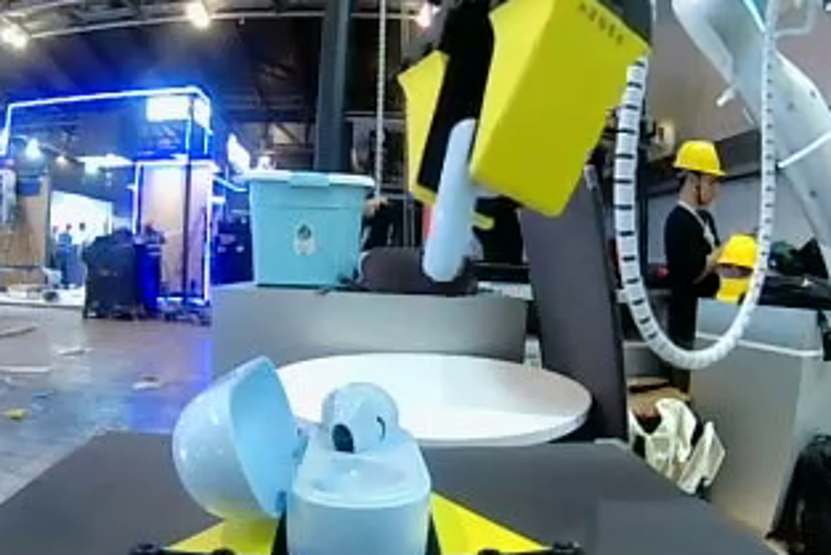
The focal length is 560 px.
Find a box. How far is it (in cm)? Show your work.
Position in the image: (309, 216)
Opposite edges: (310, 173), (310, 285)
Span in pixels = 285 - 173 = 112 px
Actual span ≈ 29.9 cm
Depth = focal length · actual span / span in pixels = 560 · 29.9 / 112 = 149.5 cm
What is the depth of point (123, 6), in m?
5.742
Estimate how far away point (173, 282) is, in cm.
610.3
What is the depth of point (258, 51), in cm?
623.9
